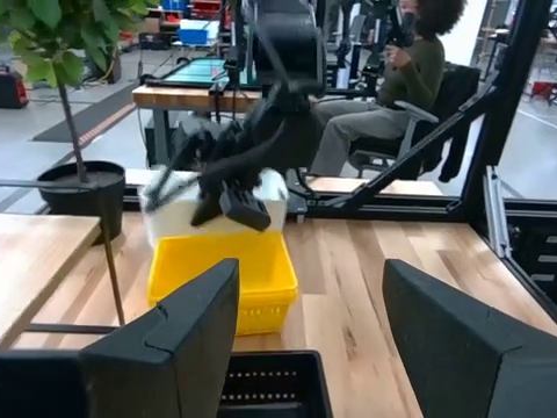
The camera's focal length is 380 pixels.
1. At what distance from the camera does point (15, 203) appear?
~7.6ft
2. Which is closer: point (105, 107), point (289, 331)?
point (289, 331)
3. How far back from the lens is point (77, 293)?
~1.6ft
4. Report the depth value at point (543, 191).
~9.0ft
5. Point (483, 22) or point (515, 27), which one's closer?
point (515, 27)
